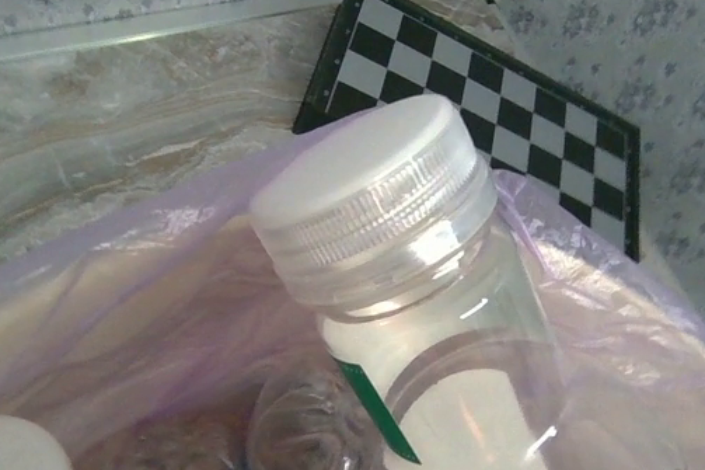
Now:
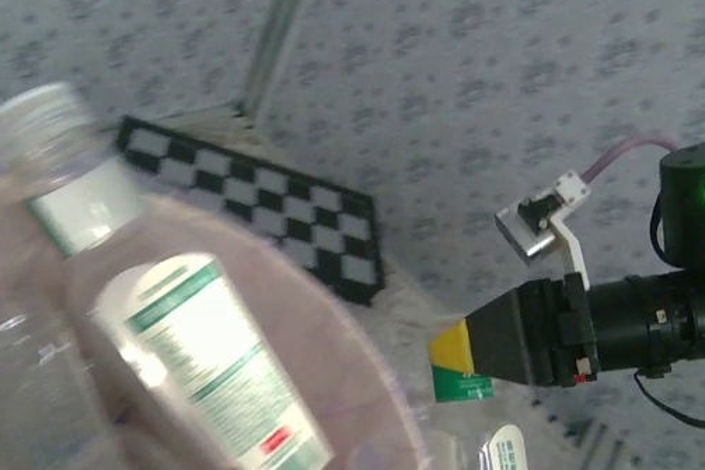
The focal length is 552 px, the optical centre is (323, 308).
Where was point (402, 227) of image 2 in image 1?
[660, 172]
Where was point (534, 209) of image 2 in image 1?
moved
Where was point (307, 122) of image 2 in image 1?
[570, 5]
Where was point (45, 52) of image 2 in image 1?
out of view
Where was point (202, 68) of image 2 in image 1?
out of view
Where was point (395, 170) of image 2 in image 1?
[680, 95]
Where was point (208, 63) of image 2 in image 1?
out of view
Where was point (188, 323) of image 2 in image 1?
out of view
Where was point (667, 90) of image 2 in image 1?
out of view
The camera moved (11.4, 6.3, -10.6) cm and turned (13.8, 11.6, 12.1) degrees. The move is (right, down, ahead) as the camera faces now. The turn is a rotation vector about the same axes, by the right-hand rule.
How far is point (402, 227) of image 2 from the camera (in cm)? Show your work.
Same point in image 1: (660, 172)
Lens distortion: small
Corrected for the turn = (660, 172) rotated by (-13.8, -11.6, -12.1) degrees = (495, 265)
Shift in x = 495 - 402 = 93 px
Pixels from centre = 495 - 323 = 172 px
Depth = (focal length × move right - pixels from centre × move ahead) / shift = (552 × 11.4 - 172 × (-10.6)) / 93 = (6292.8 - (-1823.2)) / 93 = 8116 / 93 = 87.3 cm
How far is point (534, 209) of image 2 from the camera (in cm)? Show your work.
Same point in image 1: it moved, so can't triangulate
Estimated depth ≈ 35.8 cm
